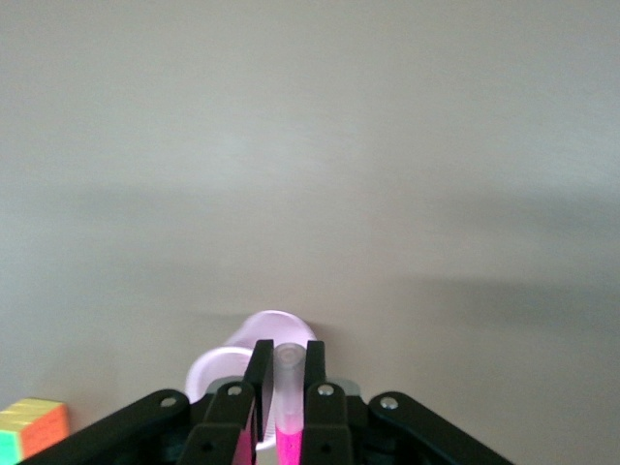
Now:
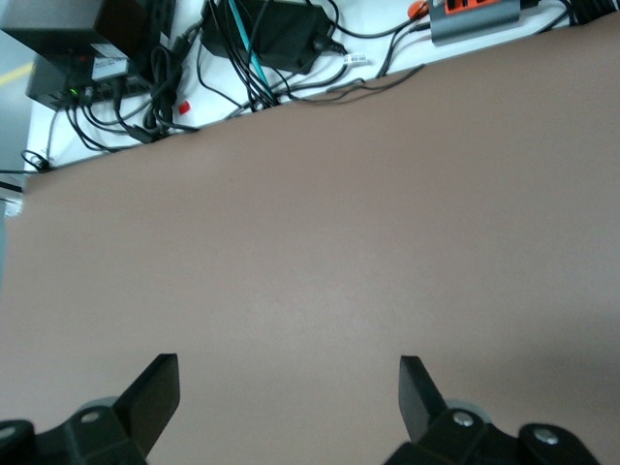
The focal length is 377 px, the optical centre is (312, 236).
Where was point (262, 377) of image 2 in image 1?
[129, 191]
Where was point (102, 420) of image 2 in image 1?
on the gripper
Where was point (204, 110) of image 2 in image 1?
out of view
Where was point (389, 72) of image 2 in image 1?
out of view
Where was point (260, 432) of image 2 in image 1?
[128, 246]
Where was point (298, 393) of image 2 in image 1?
[167, 210]
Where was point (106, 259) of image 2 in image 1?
out of view
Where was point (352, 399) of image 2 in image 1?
[220, 218]
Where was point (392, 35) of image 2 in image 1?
out of view
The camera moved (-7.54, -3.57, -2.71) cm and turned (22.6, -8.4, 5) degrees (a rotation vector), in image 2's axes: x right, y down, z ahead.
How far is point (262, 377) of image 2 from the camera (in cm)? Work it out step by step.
Same point in image 1: (129, 191)
Lens distortion: small
With the camera's turn undone = (129, 191) rotated by (-22.6, 8.4, -5) degrees = (191, 355)
Parallax in x = 191 - 262 = -71 px
Pixels from centre = 191 - 312 = -121 px
Depth = (focal length · move right - pixels from centre · move ahead) / parallax = (377 · (-7.54) - (-121) · (-2.71)) / (-71) = (-2842.58 - 327.91) / (-71) = -3170.49 / (-71) = 44.7 cm
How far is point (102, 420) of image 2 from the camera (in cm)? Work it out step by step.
Same point in image 1: it moves with the camera, so can't triangulate
Estimated depth ≈ 10.3 cm
